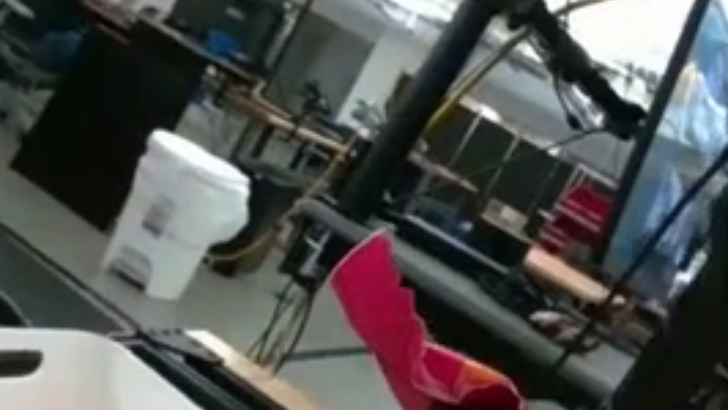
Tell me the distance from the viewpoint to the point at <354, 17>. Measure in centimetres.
516.2cm.
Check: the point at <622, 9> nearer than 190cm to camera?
No.
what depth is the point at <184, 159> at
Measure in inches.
150.9in.
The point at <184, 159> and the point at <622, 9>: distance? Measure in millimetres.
2145mm.
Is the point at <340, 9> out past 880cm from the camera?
No.
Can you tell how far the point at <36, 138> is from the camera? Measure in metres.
4.578m.
